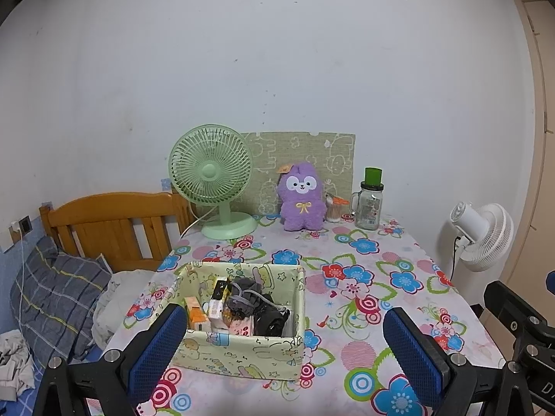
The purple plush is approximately 13.5 cm in width.
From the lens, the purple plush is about 68.8 cm away.
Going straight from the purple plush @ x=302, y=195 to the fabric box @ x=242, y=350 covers 51.5 cm.
